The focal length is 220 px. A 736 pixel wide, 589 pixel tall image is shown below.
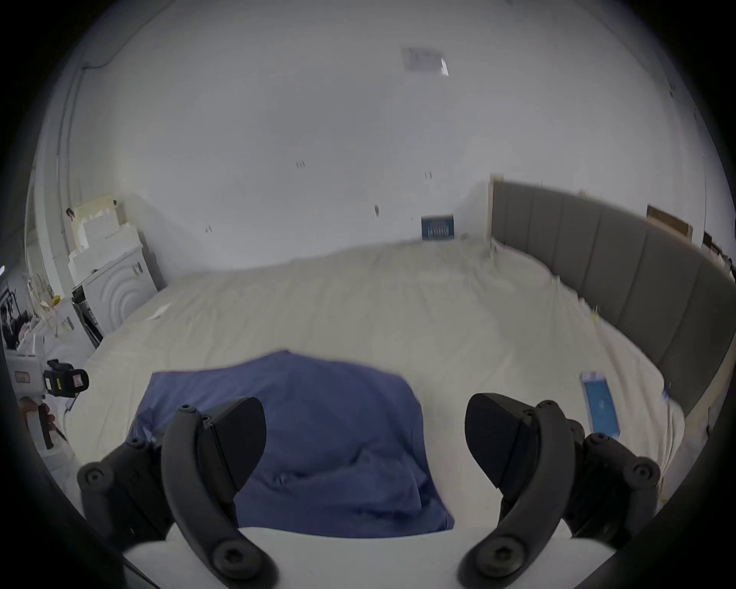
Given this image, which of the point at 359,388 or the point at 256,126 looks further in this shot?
the point at 256,126

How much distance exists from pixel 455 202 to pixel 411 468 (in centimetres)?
111.3

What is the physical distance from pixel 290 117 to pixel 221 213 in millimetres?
631

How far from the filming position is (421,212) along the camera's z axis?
40.34 inches

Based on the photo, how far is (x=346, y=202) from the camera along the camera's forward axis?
0.998 m

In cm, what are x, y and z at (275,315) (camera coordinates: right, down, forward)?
(-27.6, 6.0, 60.9)

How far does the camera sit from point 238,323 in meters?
0.591

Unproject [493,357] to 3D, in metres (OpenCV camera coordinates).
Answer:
(0.248, 0.124, 0.378)

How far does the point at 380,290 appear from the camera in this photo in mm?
658

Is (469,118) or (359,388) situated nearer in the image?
(359,388)

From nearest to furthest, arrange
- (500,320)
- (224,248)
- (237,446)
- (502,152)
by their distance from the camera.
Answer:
(237,446)
(500,320)
(502,152)
(224,248)

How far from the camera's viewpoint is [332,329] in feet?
1.730

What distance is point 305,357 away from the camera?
0.427 m

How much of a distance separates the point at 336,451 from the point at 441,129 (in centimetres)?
122.7

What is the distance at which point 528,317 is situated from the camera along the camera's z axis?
1.444 ft

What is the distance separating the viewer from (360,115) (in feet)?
2.578

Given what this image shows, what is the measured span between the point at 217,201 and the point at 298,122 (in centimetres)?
60.7

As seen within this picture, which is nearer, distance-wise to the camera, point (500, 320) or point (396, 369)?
point (396, 369)

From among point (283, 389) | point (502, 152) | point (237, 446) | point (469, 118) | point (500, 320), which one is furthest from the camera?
point (502, 152)

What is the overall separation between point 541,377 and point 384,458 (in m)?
0.319

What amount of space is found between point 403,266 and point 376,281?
0.141 metres

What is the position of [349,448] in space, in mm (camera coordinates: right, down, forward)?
(-29, 228, 272)

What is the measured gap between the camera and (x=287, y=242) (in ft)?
3.556
